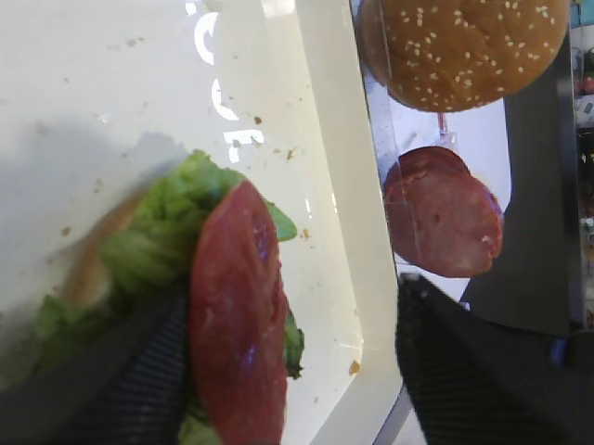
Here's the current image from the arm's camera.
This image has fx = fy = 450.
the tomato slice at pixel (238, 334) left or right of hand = left
